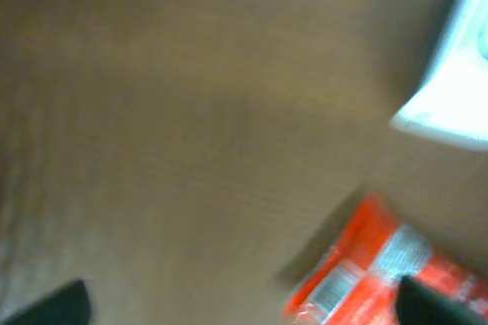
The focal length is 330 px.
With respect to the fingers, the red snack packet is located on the right.
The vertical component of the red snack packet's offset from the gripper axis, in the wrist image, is 14.2 centimetres down.
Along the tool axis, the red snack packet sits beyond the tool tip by 12.8 centimetres.
